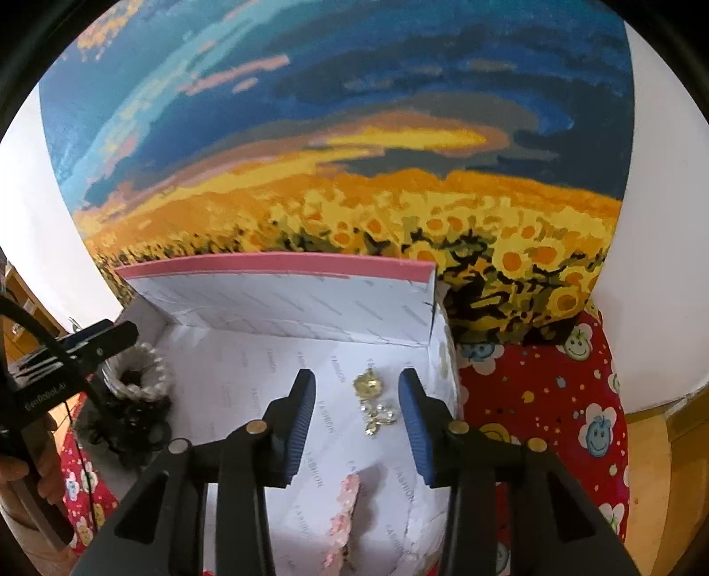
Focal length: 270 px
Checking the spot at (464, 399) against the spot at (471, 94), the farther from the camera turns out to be the spot at (464, 399).
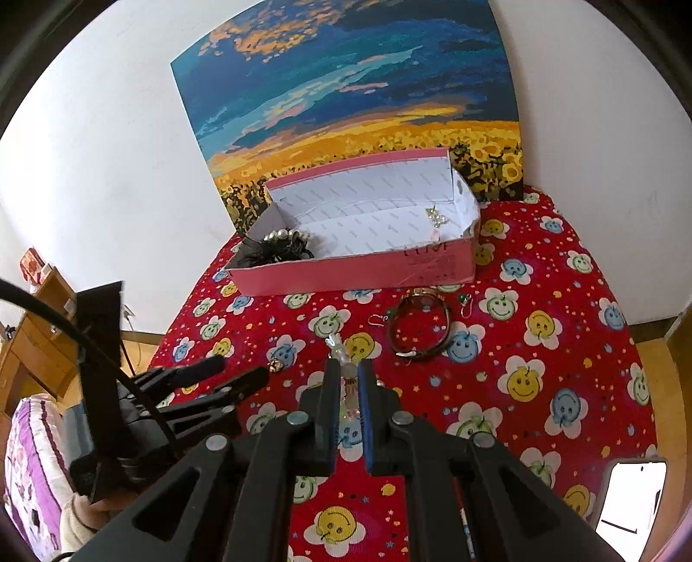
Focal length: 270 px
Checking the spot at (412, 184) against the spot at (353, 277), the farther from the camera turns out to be the spot at (412, 184).
